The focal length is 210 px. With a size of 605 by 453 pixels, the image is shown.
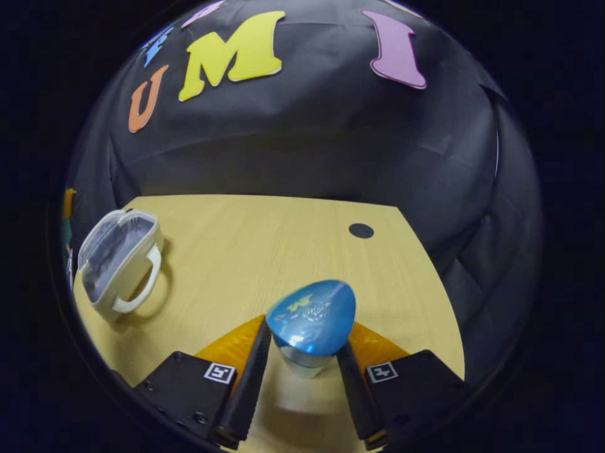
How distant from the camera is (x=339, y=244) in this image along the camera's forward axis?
0.390 metres

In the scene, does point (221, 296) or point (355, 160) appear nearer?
point (221, 296)

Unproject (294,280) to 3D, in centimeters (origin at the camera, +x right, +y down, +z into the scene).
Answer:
(-1.2, 9.4, 30.7)

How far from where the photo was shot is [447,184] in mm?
548

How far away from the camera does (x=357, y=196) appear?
620 mm

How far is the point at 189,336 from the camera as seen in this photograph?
222 mm

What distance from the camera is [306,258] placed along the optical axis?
35.3 centimetres

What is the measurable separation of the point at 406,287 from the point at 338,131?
46.4cm

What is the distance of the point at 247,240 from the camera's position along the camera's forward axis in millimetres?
399

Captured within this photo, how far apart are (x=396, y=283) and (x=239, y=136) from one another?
57.3 centimetres

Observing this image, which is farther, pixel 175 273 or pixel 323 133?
pixel 323 133

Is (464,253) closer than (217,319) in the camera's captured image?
No

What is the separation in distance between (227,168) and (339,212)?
37.5cm

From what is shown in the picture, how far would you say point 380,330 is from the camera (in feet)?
0.731

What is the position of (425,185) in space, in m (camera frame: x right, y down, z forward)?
(0.387, -0.158, 0.566)

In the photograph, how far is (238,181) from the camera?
61.9 cm

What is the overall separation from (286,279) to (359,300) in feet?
0.386
